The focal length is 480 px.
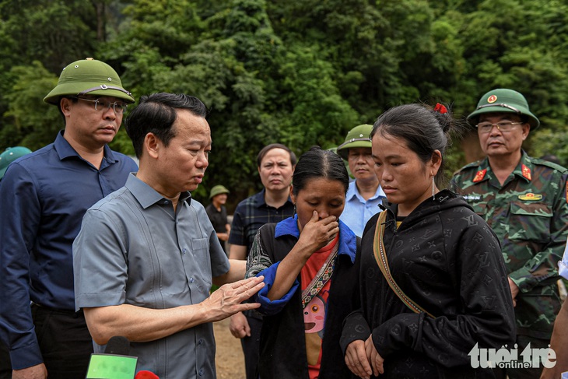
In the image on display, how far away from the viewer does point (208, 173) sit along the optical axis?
16641 mm

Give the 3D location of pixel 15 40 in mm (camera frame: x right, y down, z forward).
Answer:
(-10583, -5867, 19125)

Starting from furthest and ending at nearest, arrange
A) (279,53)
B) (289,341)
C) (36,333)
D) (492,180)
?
(279,53) → (492,180) → (36,333) → (289,341)

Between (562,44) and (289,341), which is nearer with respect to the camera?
(289,341)

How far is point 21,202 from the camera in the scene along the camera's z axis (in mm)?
2590

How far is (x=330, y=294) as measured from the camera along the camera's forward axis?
231 cm

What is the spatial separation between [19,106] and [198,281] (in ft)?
57.2

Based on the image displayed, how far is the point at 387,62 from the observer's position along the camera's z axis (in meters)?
18.2

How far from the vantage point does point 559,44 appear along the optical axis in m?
19.3

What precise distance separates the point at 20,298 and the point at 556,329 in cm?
264

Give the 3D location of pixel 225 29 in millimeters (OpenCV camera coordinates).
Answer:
(-2179, -5945, 17969)

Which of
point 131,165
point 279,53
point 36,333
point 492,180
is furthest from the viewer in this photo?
point 279,53

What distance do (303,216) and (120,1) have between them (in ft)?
72.7

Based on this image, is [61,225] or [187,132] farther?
[61,225]

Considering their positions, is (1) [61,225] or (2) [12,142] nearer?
(1) [61,225]

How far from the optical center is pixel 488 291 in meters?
1.82

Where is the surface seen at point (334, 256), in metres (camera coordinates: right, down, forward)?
(0.24, 0.33, 2.36)

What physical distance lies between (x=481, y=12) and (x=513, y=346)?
21.5m

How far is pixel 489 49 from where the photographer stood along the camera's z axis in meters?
19.8

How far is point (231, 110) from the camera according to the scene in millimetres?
16375

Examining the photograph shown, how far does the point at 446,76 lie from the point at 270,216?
1768 cm

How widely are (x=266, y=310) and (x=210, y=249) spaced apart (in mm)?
516

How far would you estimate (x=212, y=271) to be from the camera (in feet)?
8.36
